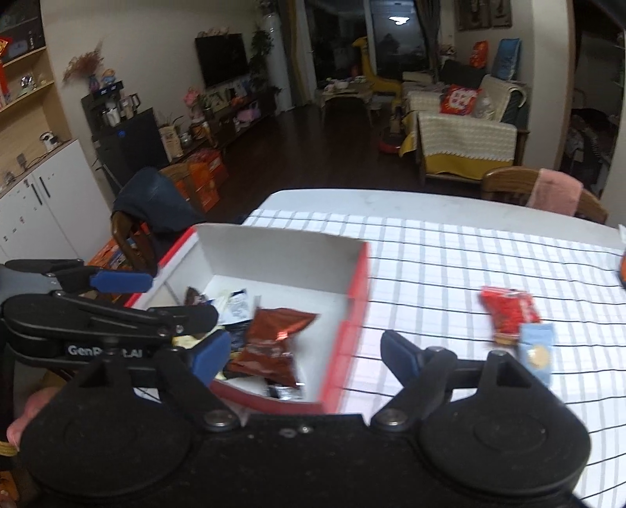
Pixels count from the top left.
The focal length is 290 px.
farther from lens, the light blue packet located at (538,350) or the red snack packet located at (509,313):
the red snack packet
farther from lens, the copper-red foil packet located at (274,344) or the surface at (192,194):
the surface at (192,194)
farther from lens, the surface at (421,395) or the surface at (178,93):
the surface at (178,93)
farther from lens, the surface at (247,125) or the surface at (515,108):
the surface at (247,125)
